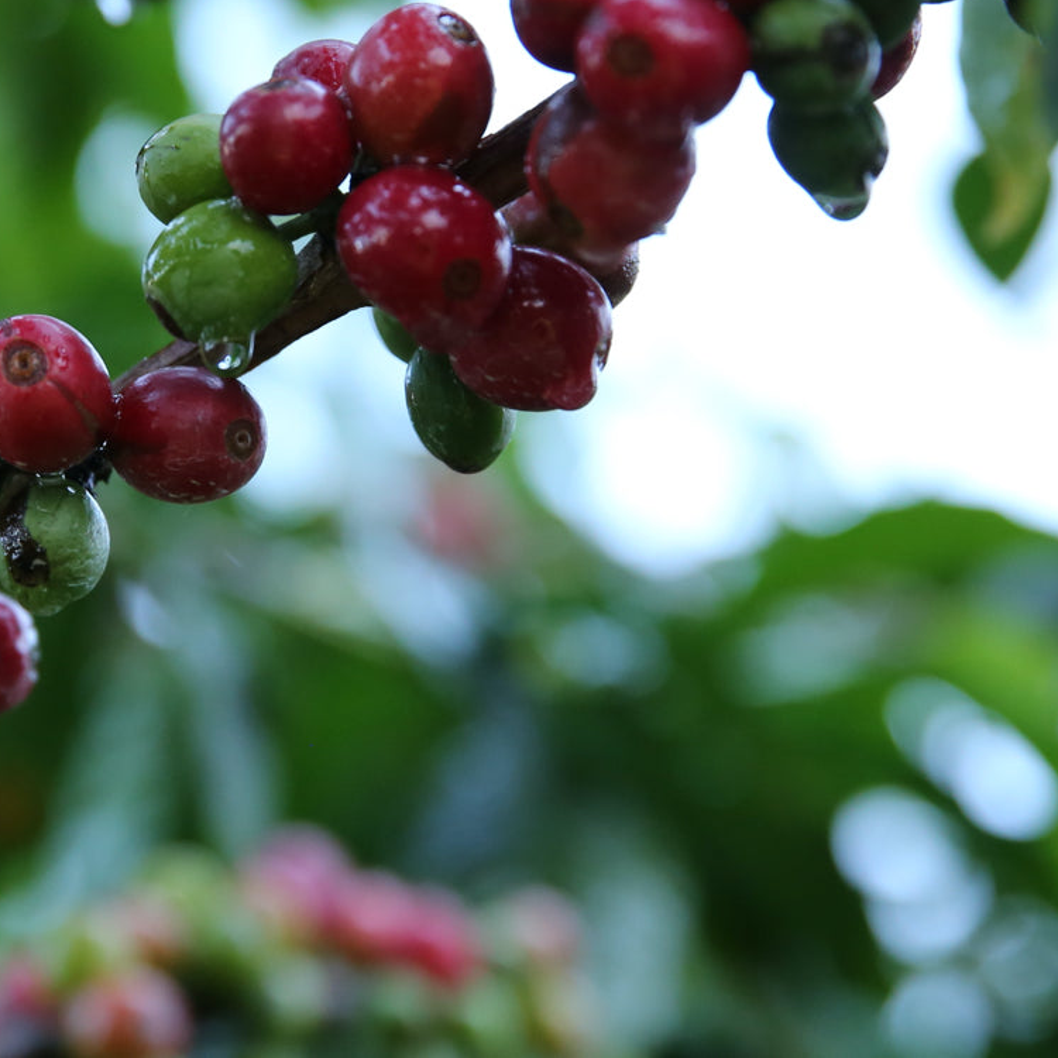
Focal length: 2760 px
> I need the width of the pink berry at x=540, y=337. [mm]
14 millimeters.
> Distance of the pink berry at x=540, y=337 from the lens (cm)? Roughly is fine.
24 centimeters.
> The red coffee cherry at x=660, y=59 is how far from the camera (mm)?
222 millimeters.
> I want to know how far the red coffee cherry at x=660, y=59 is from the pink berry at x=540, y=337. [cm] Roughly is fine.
3 centimeters.
